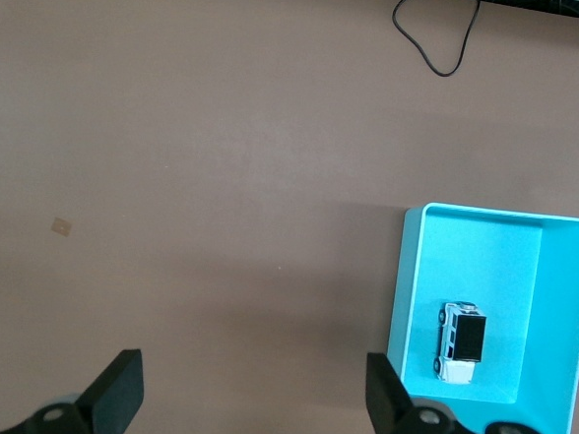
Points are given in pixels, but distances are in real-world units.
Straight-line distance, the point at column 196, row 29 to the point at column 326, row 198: 333 mm.
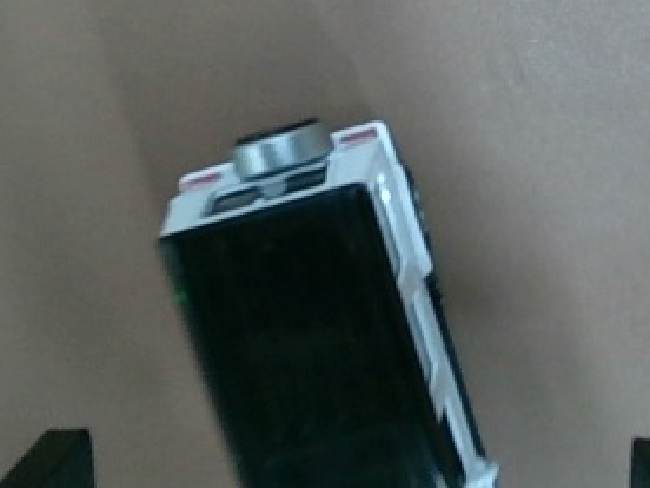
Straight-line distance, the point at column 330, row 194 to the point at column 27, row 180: 101 mm.
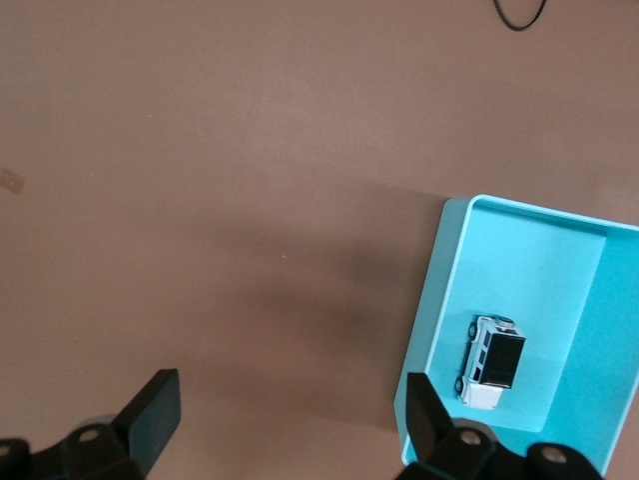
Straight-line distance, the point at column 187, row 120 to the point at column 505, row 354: 486 mm.
